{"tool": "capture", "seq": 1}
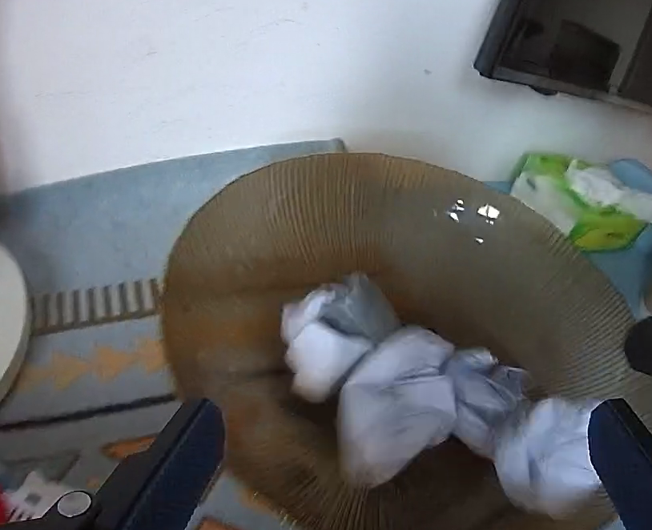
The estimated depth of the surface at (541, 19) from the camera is 25.2 centimeters.
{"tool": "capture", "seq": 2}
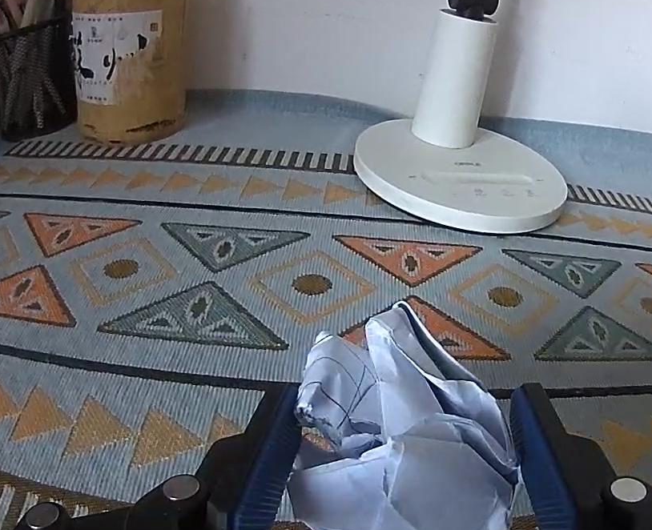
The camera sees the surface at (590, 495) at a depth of 6.6 centimeters.
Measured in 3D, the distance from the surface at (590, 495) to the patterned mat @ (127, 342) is 18.8 centimeters.
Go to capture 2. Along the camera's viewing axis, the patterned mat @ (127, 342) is 20.2 centimeters out.
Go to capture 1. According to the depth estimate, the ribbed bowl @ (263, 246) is 29.3 centimeters from the camera.
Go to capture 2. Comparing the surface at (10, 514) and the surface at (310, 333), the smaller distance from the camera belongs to the surface at (10, 514).
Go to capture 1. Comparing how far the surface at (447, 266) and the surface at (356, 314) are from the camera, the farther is the surface at (447, 266).
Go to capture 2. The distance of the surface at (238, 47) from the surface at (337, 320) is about 28.9 centimeters.
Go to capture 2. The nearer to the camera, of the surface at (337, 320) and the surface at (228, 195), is the surface at (337, 320).
